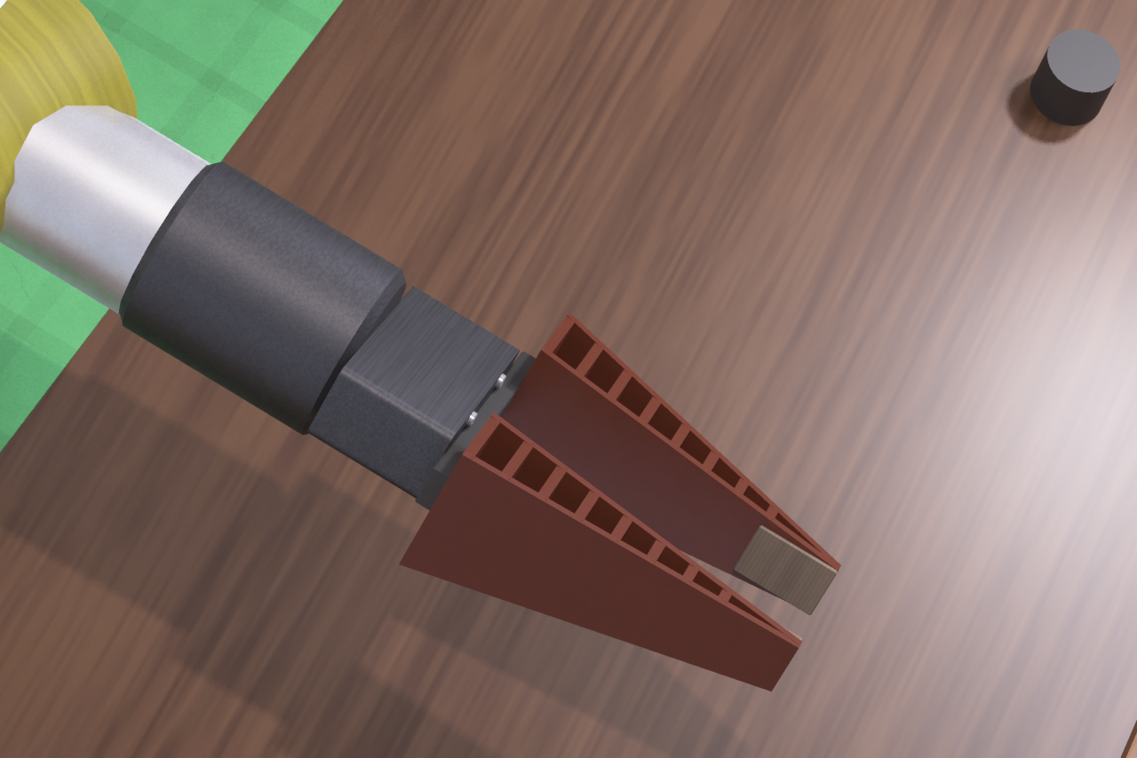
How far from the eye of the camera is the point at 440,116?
66.64 inches

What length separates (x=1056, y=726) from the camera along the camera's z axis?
161.7cm

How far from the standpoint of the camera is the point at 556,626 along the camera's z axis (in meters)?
1.599

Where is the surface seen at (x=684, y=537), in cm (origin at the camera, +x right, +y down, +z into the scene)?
(3.6, 4.9, 145.4)

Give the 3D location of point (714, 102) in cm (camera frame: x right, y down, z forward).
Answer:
(5.3, -10.1, 171.9)

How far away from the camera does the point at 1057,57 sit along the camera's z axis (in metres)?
1.731

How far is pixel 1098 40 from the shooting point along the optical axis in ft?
5.704

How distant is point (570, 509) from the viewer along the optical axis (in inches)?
54.85

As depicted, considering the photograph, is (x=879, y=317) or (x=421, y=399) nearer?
(x=421, y=399)

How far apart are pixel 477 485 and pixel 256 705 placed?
22.6 cm

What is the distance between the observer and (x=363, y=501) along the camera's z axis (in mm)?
1608

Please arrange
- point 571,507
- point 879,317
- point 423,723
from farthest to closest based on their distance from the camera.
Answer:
point 879,317
point 423,723
point 571,507

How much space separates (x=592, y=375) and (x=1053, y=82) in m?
0.326

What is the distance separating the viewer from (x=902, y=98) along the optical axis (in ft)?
5.698

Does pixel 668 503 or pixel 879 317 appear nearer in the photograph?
pixel 668 503

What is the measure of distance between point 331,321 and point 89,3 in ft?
1.068

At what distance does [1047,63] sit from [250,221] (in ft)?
1.401

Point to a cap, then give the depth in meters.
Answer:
[1075,77], 1.728 meters
